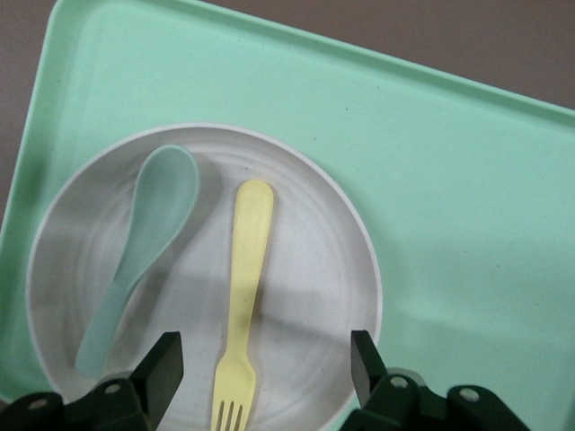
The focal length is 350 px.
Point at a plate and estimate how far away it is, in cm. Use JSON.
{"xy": [320, 286], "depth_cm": 21.2}
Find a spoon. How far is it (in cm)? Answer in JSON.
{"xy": [166, 189], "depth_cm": 19.5}
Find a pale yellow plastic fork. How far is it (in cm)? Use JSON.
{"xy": [234, 382], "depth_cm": 20.8}
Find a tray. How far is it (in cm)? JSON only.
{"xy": [454, 170], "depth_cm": 20.8}
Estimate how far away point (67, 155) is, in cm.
21.0
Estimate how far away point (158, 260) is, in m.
0.210
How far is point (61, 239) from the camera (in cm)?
19.5
